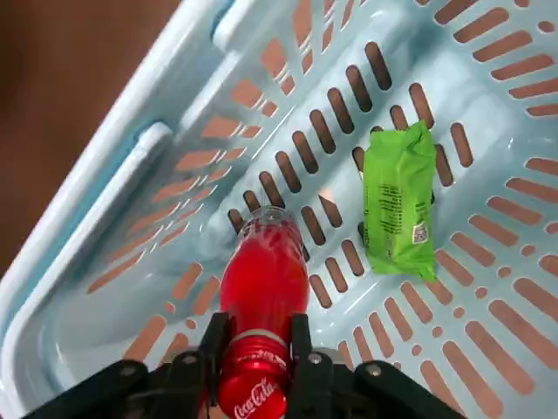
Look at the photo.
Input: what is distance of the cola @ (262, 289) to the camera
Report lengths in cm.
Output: It's about 15.5 cm away.
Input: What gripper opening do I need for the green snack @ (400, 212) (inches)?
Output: roughly 2.0 in
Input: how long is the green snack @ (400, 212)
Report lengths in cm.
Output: around 11.4 cm
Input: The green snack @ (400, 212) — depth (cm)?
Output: I'd say 24.0 cm.
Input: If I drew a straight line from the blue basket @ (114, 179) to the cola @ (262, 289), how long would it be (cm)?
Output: ~7.9 cm
